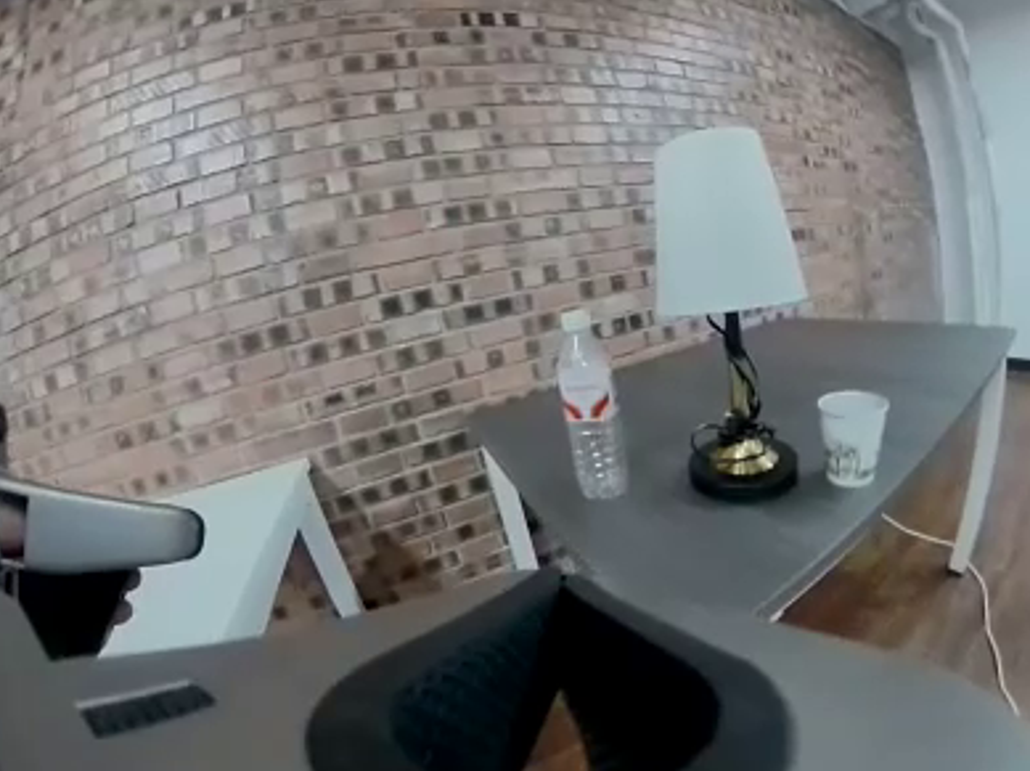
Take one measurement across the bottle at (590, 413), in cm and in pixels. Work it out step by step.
Actual span ~ 22.4 cm
Edge pixels: (573, 310), (604, 495)
Span in the image = sqrt((604 - 573)**2 + (495 - 310)**2) = 188 px
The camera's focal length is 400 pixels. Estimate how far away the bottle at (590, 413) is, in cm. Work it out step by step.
Distance = focal length * actual span / span in the image = 400 * 22.4 / 188 = 47.7 cm
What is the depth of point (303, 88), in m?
0.714
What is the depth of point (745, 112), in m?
1.215
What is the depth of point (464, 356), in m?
0.952
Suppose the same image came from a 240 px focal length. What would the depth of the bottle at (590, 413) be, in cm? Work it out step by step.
Distance = focal length * actual span / span in the image = 240 * 22.4 / 188 = 28.6 cm
